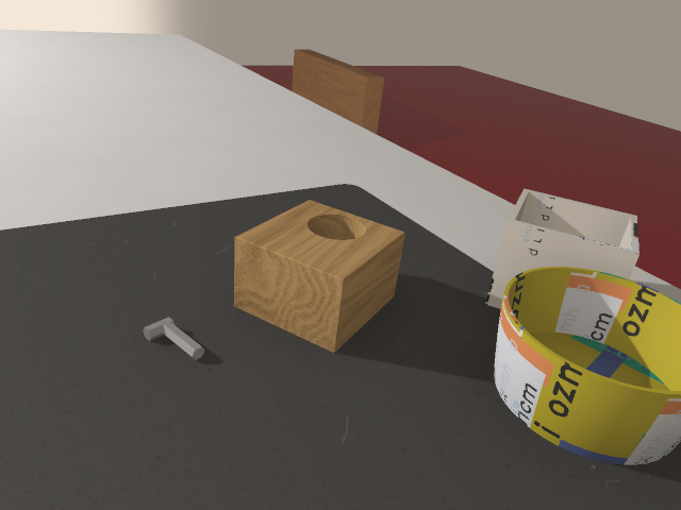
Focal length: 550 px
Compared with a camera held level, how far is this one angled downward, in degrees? 28 degrees
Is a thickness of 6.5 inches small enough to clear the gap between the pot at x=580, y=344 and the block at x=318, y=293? no
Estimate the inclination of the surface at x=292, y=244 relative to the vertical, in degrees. 90 degrees
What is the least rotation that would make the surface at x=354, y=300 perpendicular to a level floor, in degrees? 0 degrees
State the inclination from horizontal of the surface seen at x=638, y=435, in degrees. 82 degrees
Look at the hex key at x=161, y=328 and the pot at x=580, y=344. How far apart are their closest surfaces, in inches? 6.5 inches
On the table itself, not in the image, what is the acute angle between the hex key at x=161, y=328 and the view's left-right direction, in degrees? 42 degrees
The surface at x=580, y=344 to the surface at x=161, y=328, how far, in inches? 10.2 inches
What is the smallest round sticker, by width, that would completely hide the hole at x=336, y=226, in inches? 1.5 inches
